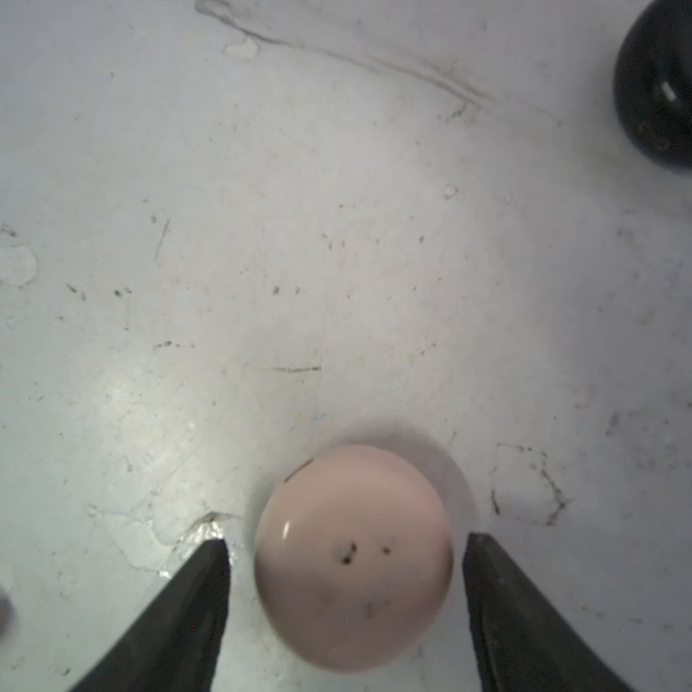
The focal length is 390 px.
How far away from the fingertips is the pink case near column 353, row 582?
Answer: 0.6 cm.
